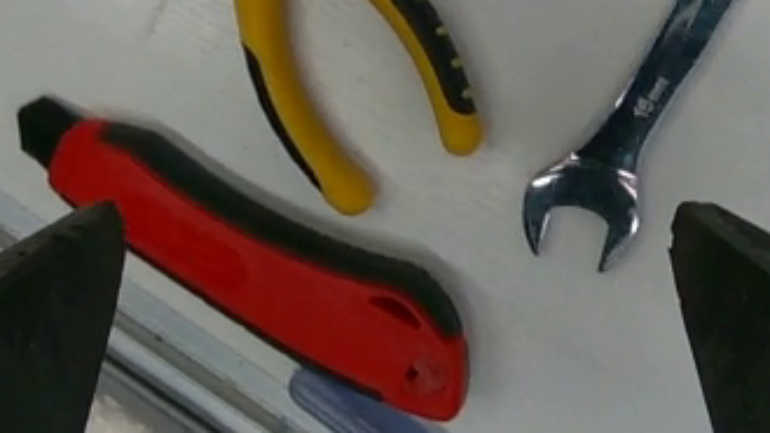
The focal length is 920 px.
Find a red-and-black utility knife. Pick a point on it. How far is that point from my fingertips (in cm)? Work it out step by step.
Where the fingertips would meet: pixel (392, 226), depth: about 14.9 cm
Red-and-black utility knife: pixel (359, 314), depth: about 25.8 cm
Ahead = object depth - fingertip depth = 25.8 - 14.9 = 10.9 cm
Right of the fingertips: about -1.1 cm
Down from the fingertips: about 4.2 cm
Distance = sqrt(ahead^2 + right^2 + down^2) = sqrt(10.9^2 + (-1.1)^2 + 4.2^2) = 11.7 cm
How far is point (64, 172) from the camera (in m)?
0.278
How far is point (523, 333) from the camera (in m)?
0.270
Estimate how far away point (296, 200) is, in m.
0.277
